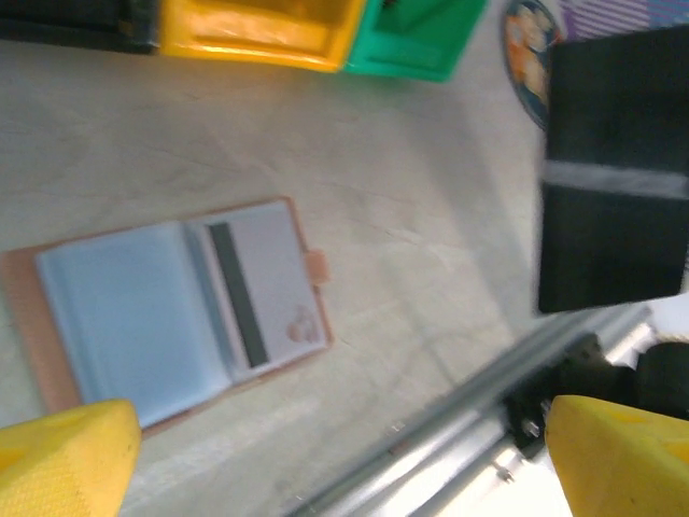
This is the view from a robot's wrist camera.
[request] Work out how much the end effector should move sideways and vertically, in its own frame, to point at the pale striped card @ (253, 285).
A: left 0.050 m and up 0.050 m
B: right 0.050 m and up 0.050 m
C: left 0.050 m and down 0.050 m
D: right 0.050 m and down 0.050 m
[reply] C
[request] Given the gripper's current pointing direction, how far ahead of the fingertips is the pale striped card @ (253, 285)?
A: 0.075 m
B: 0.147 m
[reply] B
